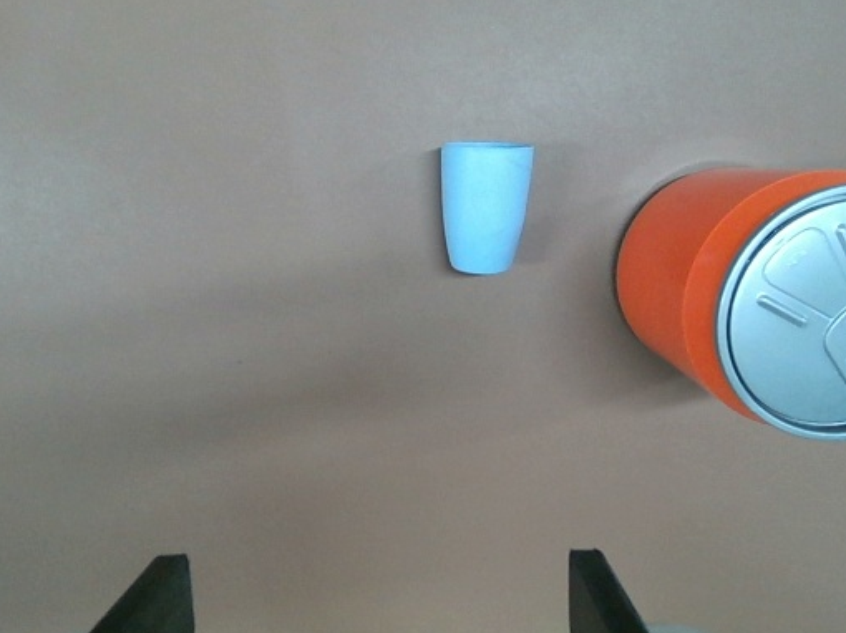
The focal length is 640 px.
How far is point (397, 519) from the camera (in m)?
0.65
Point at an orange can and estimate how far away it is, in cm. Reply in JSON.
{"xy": [790, 287], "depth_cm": 39.4}
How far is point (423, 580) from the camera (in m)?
0.67
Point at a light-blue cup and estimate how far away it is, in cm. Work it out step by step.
Pixel: (483, 174)
Endpoints: (487, 143), (487, 274)
Size in pixels = 274 − 143 = 131 px
Physical size ≈ 11.2 cm
Depth = focal length × physical size / size in pixels = 640 × 11.2 / 131 = 54.7 cm
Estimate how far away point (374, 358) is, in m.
0.61
